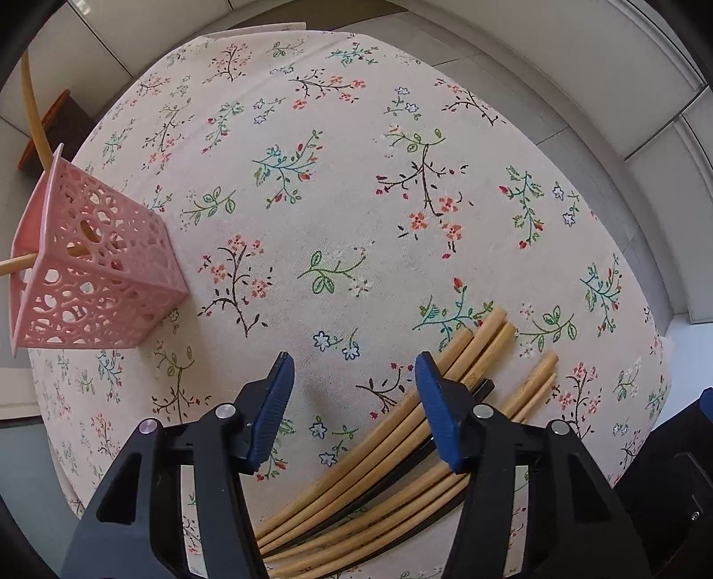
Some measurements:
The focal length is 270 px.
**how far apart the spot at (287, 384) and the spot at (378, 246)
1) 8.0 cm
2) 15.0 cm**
1

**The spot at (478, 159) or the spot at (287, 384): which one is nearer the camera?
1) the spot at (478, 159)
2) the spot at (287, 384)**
2

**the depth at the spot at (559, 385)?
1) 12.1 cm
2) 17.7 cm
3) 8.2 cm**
1

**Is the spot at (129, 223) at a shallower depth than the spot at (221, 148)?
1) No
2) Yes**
2

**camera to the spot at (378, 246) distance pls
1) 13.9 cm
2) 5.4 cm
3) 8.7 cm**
1

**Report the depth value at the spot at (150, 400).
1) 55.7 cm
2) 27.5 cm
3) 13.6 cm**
3

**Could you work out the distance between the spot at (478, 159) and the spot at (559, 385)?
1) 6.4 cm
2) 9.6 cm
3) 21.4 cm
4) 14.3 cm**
4

